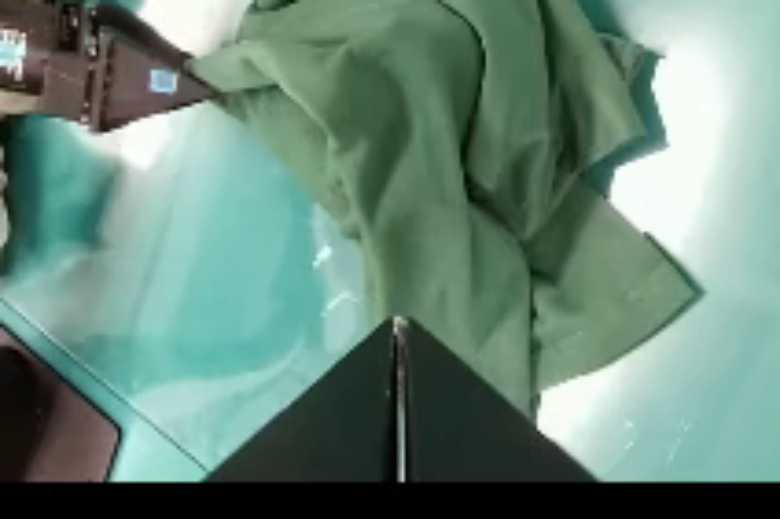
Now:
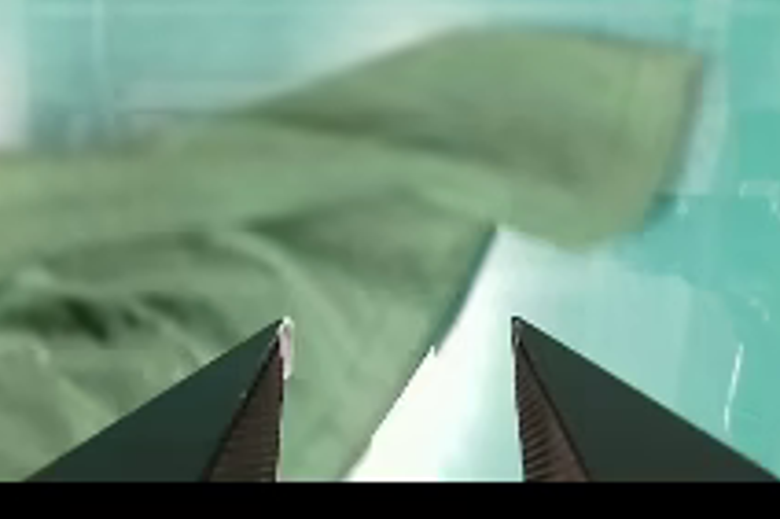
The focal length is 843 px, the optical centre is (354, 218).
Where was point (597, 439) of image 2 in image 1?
on the gripper
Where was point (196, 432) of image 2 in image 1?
on the gripper
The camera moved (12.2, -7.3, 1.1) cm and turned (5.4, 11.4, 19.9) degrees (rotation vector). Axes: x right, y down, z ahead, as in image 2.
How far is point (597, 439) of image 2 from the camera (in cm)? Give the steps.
Same point in image 1: it moves with the camera, so can't triangulate
Estimated depth ≈ 12.5 cm
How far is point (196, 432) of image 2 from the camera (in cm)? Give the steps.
Same point in image 1: it moves with the camera, so can't triangulate
Estimated depth ≈ 11.7 cm
